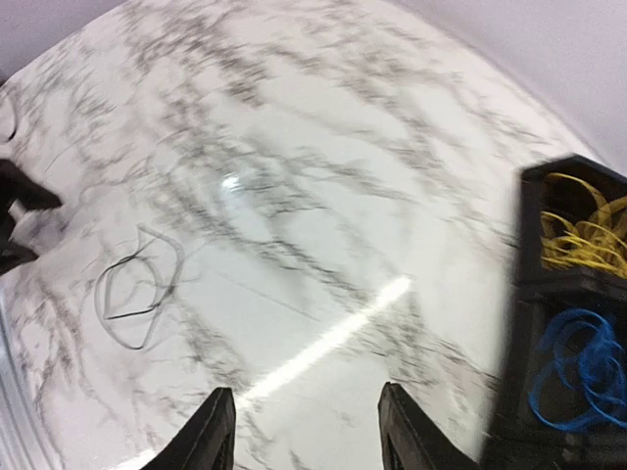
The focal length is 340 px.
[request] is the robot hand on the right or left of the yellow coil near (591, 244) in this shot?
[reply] left
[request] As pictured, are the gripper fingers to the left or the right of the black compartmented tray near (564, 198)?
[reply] left
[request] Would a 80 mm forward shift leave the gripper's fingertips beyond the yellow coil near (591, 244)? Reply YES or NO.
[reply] NO
